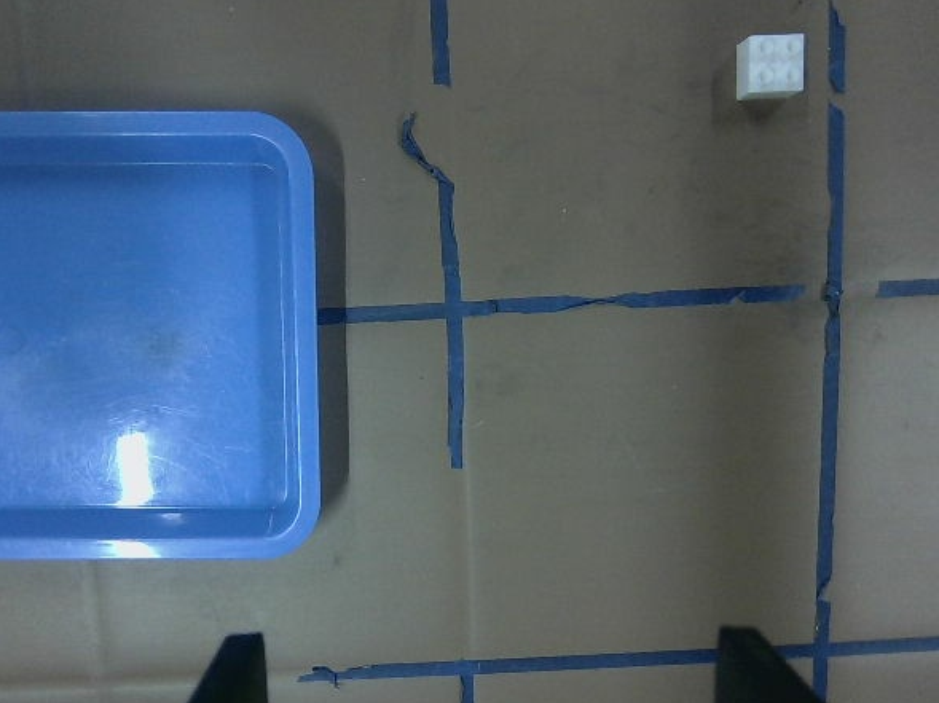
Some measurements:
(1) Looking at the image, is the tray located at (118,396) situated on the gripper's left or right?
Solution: left
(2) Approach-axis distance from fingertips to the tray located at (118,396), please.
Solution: 0.312 m
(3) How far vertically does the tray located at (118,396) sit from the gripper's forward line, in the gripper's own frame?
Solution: up: 0.019 m
